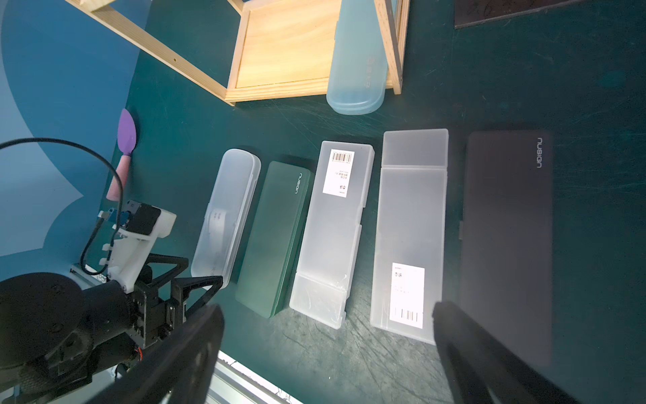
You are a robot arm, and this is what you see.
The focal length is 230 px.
Q1. Report the distance the frosted white cases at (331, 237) lies ahead of the fingertips along the gripper's heading.
A1. 174 millimetres

Q2. what sideways move puts the gripper in line with the frosted white cases?
A2. 10 millimetres to the right

Q3. Operator check: the dark green case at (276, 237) left or right of TCP?
A3. left

